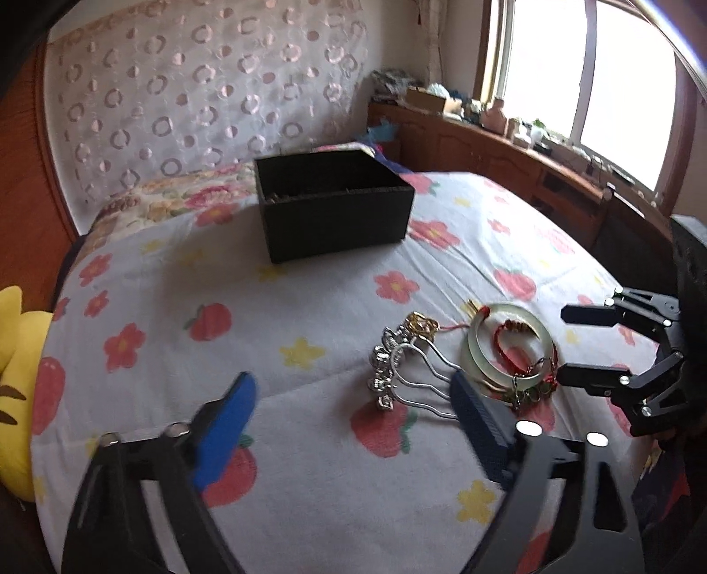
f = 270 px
Compute the depth of the black box at column 332, row 208 in camera coordinates. Report lengths in centimetres. Number only.
20.1
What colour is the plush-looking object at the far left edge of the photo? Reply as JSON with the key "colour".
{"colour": "yellow"}
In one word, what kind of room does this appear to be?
Bedroom
Pixel column 137, row 238 to the black box at column 332, row 208, how far (centimetres)? Number only.
24.8
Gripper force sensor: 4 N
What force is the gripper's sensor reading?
4 N
Compare the depth of pixel column 310, row 95 and the silver hair comb at column 389, row 367; which is closer to the camera?
silver hair comb at column 389, row 367
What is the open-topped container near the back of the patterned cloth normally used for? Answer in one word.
Storage
Find the distance between pixel column 137, row 238 and the camera. Report lengths in centimetres. Number only.
24.5
